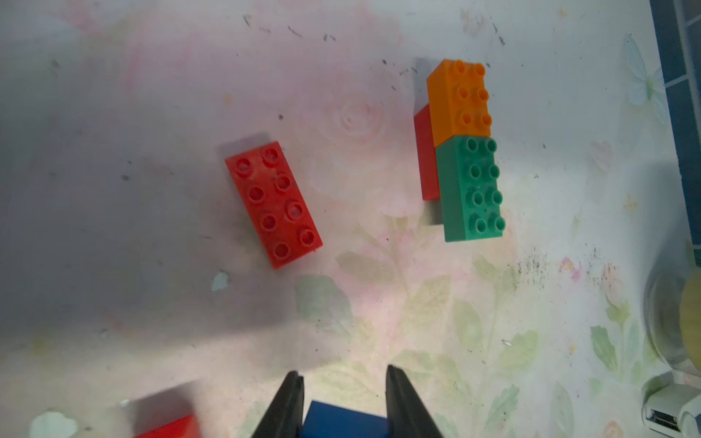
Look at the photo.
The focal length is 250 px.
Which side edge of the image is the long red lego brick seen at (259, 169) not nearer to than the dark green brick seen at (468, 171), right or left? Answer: Right.
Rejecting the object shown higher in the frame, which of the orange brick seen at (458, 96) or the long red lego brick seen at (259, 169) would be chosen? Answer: The long red lego brick.
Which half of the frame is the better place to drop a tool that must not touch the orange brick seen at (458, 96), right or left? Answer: Left.
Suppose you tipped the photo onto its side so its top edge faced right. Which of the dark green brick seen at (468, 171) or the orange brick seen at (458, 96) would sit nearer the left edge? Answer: The dark green brick.
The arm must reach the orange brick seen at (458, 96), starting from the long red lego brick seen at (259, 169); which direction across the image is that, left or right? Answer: Right.
